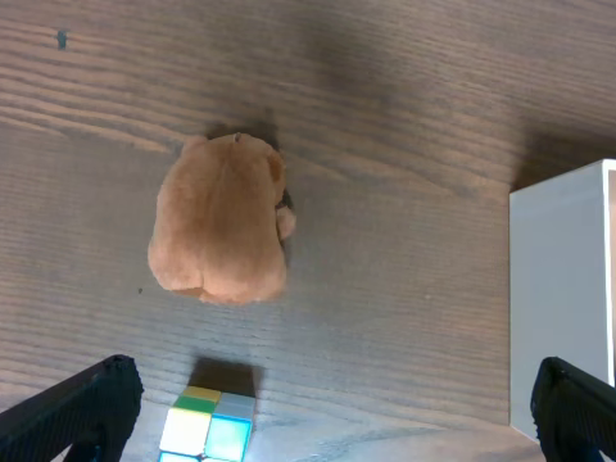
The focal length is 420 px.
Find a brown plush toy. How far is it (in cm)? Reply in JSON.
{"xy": [222, 226], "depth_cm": 23.1}
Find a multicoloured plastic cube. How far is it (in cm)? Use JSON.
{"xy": [208, 424], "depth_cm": 25.4}
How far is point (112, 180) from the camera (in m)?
0.306
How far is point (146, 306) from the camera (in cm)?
30.0
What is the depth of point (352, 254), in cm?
32.3
